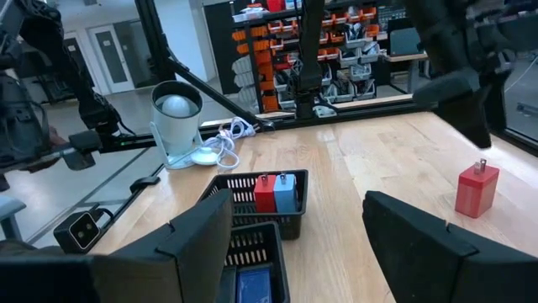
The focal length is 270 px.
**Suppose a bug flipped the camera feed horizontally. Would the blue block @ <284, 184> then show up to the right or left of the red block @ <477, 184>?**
Right.

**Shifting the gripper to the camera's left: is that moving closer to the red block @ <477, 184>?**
No.

